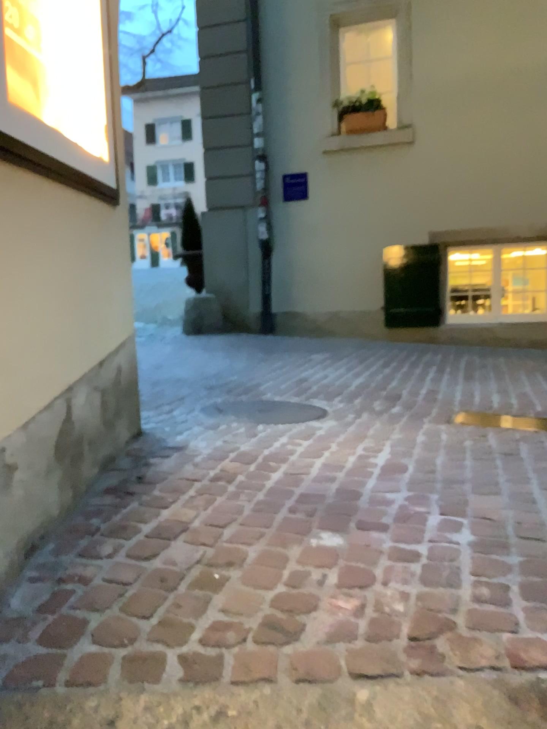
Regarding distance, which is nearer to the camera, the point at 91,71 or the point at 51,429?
the point at 51,429

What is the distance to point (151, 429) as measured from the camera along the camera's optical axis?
2795 mm

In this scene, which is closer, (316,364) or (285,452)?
(285,452)

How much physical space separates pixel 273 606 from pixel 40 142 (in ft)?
4.32

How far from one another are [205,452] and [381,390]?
5.76 feet

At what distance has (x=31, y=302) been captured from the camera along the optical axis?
1648 millimetres

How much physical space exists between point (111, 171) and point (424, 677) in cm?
195

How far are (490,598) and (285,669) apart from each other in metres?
0.51

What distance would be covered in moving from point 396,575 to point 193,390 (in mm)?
2441

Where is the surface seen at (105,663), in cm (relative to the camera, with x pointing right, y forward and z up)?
(-33, 120, -60)

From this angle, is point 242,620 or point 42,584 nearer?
point 242,620

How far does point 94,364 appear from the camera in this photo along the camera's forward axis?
217 centimetres

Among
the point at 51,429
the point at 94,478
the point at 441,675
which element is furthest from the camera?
the point at 94,478

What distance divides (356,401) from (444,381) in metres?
0.96

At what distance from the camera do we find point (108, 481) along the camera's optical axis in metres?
2.12

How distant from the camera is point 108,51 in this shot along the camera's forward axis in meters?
2.36

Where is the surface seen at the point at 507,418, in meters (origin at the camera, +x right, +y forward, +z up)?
(1.20, 3.13, -0.32)

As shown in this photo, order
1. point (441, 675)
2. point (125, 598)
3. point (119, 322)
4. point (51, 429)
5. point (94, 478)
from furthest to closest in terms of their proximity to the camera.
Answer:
1. point (119, 322)
2. point (94, 478)
3. point (51, 429)
4. point (125, 598)
5. point (441, 675)

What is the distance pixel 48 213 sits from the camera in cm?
177

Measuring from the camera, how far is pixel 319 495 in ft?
6.63

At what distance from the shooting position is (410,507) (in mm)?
1898

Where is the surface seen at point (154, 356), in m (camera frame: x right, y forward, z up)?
(-0.94, 4.86, 0.00)

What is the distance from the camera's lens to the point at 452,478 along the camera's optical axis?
2156mm
